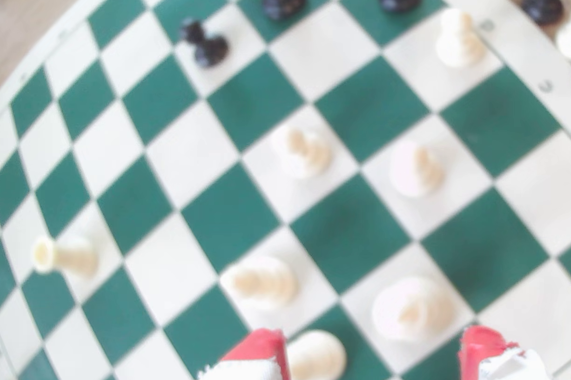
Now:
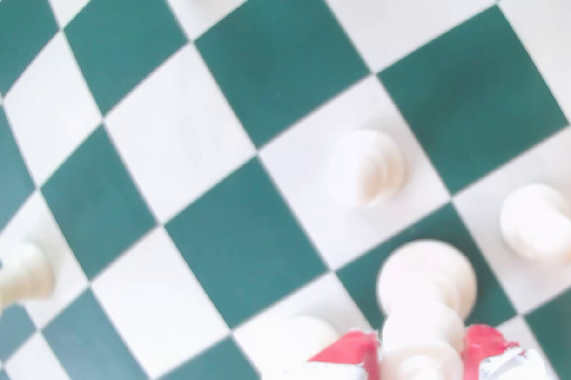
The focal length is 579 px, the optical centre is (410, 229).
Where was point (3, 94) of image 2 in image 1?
[73, 141]
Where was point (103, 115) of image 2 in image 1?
[145, 147]
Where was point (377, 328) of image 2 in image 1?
[316, 259]
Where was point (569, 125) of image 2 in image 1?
[433, 113]
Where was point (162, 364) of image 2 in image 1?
[168, 313]
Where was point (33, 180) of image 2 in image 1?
[91, 195]
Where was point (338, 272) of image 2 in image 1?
[290, 225]
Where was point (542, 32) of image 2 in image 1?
[409, 62]
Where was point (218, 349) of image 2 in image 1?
[209, 294]
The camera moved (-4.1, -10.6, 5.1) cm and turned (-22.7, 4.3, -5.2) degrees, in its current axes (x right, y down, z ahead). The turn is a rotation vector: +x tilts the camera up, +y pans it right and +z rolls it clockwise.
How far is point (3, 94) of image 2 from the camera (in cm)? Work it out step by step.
Same point in image 1: (73, 141)
Lens distortion: too large to triangulate
Depth ≈ 14.8 cm
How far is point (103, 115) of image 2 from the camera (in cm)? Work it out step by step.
Same point in image 1: (145, 147)
Lens distortion: too large to triangulate
Depth ≈ 14.9 cm
